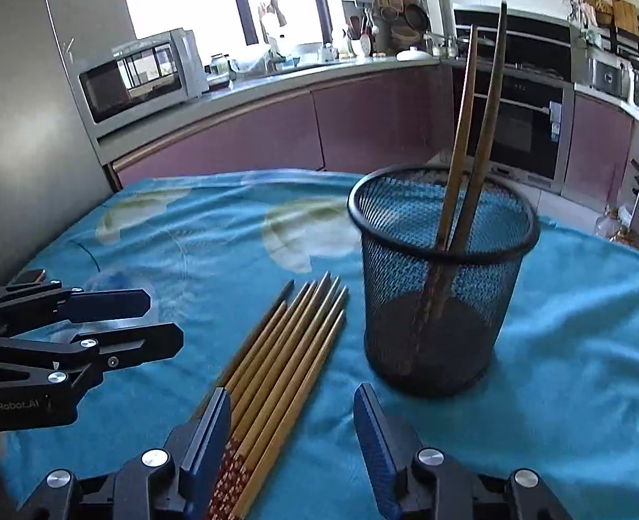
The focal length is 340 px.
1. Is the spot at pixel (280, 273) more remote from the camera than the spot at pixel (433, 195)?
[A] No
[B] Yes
[B] Yes
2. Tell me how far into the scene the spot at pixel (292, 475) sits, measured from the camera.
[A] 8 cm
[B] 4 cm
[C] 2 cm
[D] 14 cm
[D] 14 cm
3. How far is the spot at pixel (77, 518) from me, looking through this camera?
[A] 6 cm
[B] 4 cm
[B] 4 cm
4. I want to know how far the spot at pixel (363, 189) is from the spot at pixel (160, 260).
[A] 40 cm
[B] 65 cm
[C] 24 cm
[C] 24 cm
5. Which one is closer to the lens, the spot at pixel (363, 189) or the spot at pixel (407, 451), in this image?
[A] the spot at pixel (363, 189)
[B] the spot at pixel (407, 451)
[B] the spot at pixel (407, 451)
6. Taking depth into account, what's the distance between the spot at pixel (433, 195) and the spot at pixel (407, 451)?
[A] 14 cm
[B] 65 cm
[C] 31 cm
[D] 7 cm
[A] 14 cm
